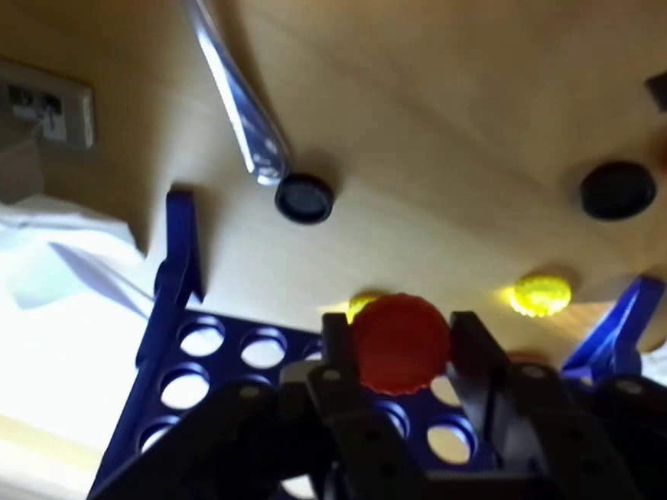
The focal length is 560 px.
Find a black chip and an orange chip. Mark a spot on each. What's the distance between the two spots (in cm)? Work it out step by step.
Black chip: pixel (305, 199), depth ≈ 29.7 cm
Orange chip: pixel (401, 344), depth ≈ 16.9 cm
Gap in the image plane ≈ 6.8 cm
Depth gap = 29.7 - 16.9 = 12.8 cm
Distance = sqrt(gap in the image plane^2 + depth gap^2) = sqrt(6.8^2 + 12.8^2) = 14.5 cm
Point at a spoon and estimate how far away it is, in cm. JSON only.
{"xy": [250, 115], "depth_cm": 26.5}
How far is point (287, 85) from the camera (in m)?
0.25
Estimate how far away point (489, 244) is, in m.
0.31
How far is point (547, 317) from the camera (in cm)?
34.8
